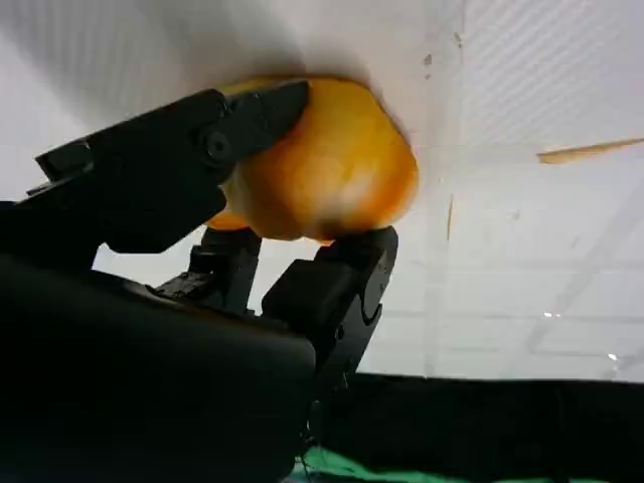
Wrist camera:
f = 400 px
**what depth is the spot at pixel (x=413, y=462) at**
69.1 centimetres, roughly.

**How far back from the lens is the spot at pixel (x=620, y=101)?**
That's 13.3 centimetres.

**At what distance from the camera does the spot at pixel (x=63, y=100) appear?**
The depth is 16.6 centimetres.

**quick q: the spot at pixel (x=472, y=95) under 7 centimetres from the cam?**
no

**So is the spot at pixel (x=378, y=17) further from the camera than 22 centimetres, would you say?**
no

